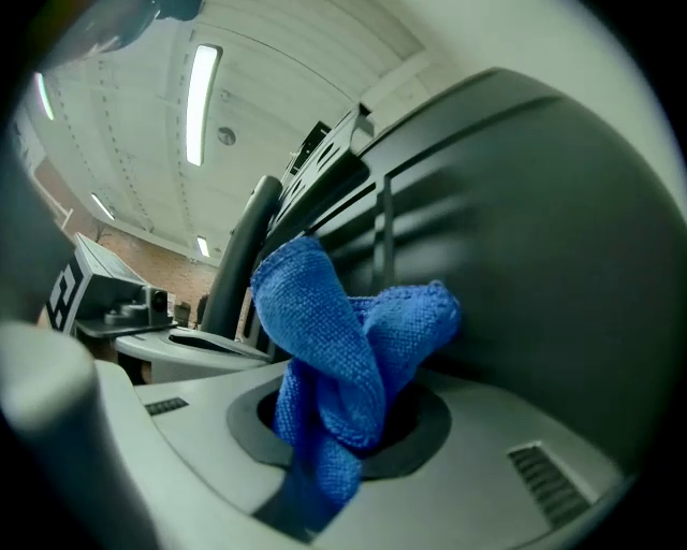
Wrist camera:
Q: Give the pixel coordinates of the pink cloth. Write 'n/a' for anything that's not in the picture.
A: n/a
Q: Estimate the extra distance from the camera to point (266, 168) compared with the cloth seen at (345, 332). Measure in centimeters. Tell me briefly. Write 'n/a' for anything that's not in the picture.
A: 148.1 cm farther.
